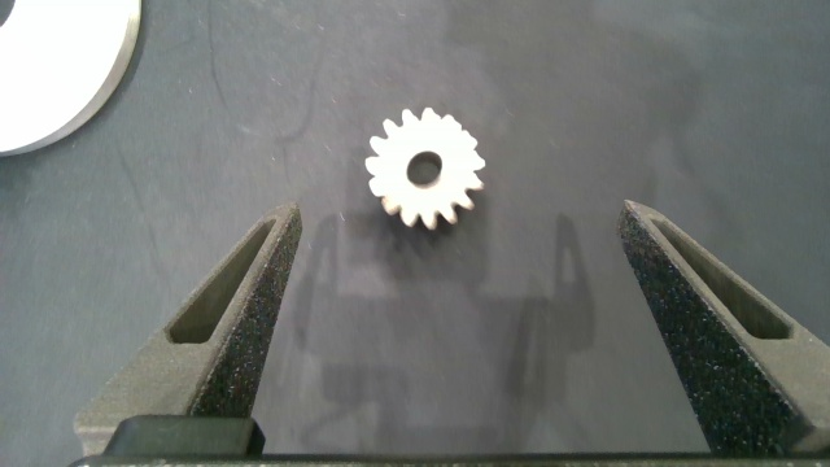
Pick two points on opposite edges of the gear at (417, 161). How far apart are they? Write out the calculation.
Actual span: about 4.1 cm
Endpoints: (384, 128), (462, 207)
Apparent span = sqrt((462 - 384)^2 + (207 - 128)^2) = 111 px
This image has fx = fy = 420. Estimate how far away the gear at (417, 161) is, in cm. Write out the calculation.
Depth = focal length * actual span / apparent span = 420 * 4.1 / 111 = 15.5 cm
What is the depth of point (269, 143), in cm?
18.1
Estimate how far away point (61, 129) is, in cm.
17.6
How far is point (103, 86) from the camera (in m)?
0.174
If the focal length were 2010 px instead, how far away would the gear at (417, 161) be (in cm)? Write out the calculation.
Depth = focal length * actual span / apparent span = 2010 * 4.1 / 111 = 74.2 cm
